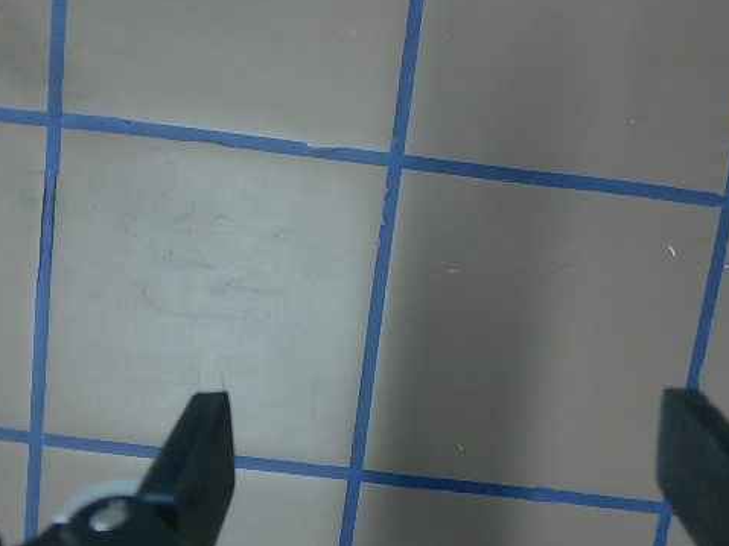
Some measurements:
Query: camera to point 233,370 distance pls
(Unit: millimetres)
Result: 514 millimetres
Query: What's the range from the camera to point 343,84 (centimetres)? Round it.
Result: 48 centimetres
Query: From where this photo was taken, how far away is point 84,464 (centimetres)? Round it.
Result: 52 centimetres
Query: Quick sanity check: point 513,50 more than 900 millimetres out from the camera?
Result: no
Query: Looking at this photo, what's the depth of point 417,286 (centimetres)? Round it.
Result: 50 centimetres
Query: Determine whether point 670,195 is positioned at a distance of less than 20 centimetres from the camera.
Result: no
